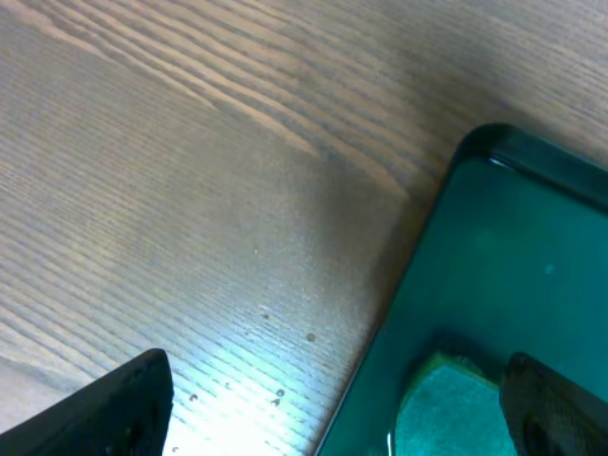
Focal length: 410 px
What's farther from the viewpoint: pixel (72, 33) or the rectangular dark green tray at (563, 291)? Pixel (72, 33) is farther.
